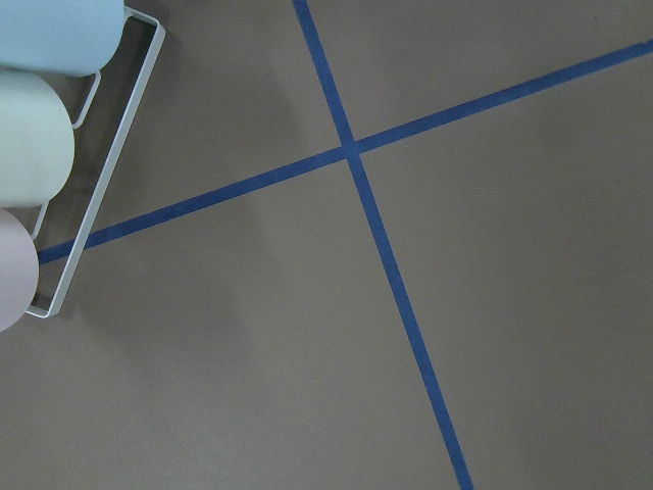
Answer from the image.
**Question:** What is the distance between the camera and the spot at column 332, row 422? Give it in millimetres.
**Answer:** 353

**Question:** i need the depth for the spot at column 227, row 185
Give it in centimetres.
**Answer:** 35

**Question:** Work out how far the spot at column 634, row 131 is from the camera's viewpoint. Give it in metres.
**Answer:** 0.35

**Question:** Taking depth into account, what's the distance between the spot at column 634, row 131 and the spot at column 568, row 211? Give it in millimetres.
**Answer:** 78

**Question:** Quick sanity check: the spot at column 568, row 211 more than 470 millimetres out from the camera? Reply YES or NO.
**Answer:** NO

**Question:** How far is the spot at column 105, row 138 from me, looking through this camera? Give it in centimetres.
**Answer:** 34

